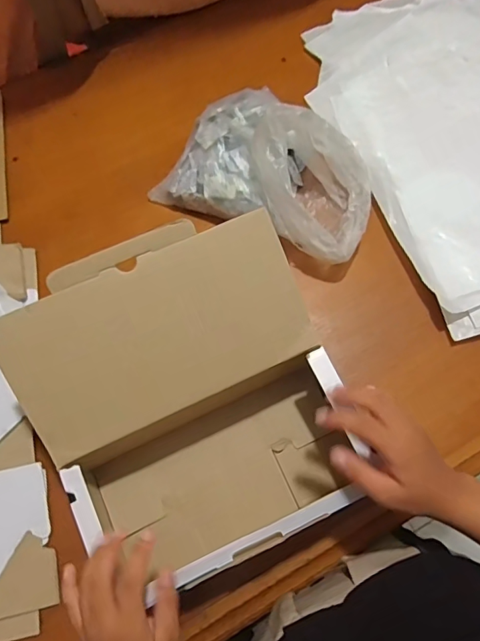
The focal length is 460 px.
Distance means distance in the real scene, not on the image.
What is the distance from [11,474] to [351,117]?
624 mm

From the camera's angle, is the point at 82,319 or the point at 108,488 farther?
the point at 108,488

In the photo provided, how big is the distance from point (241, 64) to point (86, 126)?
0.249m

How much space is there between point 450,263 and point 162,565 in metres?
0.490

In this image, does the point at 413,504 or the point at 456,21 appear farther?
the point at 456,21

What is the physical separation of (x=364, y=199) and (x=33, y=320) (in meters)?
0.400

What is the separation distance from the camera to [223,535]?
493 millimetres

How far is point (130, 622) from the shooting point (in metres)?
0.341

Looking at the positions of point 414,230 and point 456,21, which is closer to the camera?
point 414,230

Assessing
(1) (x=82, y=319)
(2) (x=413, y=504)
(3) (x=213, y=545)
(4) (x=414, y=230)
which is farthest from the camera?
(4) (x=414, y=230)

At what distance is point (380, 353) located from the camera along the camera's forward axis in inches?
22.08

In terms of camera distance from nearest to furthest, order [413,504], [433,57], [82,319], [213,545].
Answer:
1. [413,504]
2. [82,319]
3. [213,545]
4. [433,57]

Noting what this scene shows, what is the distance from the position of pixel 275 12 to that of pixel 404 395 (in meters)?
0.624

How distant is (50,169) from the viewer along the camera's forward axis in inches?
25.85

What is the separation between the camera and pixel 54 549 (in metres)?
0.491

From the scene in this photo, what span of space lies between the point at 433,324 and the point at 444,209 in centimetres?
15.4

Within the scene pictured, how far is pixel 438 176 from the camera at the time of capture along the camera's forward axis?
2.037 feet

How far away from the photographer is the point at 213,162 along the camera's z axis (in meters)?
0.590

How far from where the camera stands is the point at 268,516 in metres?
0.496

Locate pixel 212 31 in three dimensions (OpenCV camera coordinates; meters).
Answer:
(-0.042, -0.441, 0.745)

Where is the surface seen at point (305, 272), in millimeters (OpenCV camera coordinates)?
(85, -61, 602)

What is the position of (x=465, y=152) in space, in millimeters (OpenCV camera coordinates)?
(304, -223, 629)

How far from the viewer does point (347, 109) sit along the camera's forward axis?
25.85 inches
